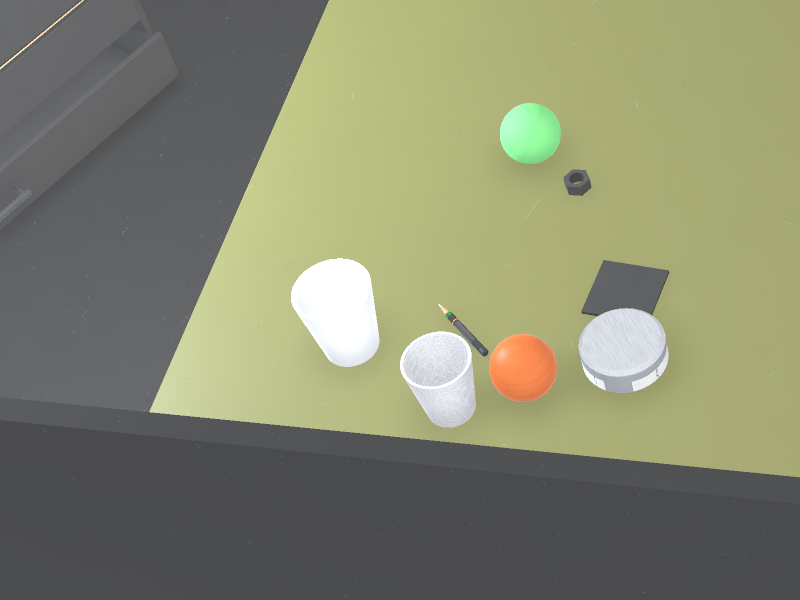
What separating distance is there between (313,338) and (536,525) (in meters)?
0.698

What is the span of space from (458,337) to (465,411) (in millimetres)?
75

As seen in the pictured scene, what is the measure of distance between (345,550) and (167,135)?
6.210 ft

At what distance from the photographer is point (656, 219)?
1898 mm

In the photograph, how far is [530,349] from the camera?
68.47 inches

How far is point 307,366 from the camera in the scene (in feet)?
6.151

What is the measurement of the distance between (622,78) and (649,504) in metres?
0.958

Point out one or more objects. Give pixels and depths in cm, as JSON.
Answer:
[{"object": "cup", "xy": [438, 369], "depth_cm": 179.1}, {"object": "nut", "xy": [574, 178], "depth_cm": 195.5}]

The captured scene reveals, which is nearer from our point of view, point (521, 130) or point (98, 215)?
point (521, 130)

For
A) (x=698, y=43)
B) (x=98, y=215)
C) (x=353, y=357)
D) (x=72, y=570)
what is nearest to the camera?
(x=72, y=570)

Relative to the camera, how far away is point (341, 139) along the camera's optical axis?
6.851 ft

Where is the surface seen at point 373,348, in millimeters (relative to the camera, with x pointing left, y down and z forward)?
(27, 50, 1858)

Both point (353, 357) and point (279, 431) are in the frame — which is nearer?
point (279, 431)

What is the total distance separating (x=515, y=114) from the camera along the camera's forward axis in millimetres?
1955

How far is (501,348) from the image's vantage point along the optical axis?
175.0cm

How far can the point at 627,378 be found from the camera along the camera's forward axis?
1.738 m

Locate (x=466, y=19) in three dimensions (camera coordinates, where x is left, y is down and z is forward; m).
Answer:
(-0.080, -0.338, 2.176)

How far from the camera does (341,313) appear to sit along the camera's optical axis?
74.20 inches
